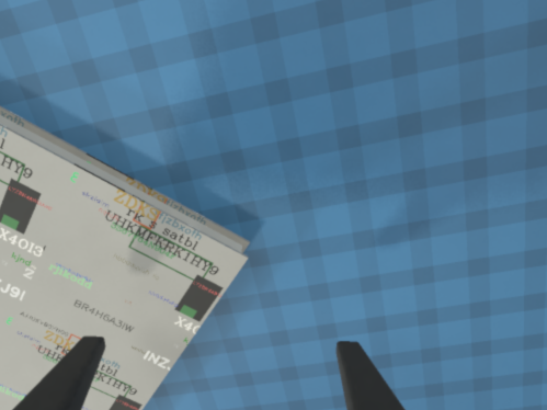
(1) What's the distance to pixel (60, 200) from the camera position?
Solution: The camera is separated from pixel (60, 200) by 12.7 cm.
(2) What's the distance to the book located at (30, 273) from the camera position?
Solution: The camera is separated from the book located at (30, 273) by 13.8 cm.
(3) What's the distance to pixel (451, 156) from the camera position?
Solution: The camera is separated from pixel (451, 156) by 13.2 cm.
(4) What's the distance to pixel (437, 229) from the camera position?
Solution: The camera is separated from pixel (437, 229) by 14.2 cm.
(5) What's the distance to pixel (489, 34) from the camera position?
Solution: The camera is separated from pixel (489, 34) by 11.9 cm.
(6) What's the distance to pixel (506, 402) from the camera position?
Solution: The camera is separated from pixel (506, 402) by 17.2 cm.
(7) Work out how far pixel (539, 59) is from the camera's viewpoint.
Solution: The range from the camera to pixel (539, 59) is 12.1 cm.
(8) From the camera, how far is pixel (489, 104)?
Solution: From the lens, pixel (489, 104) is about 12.6 cm away.
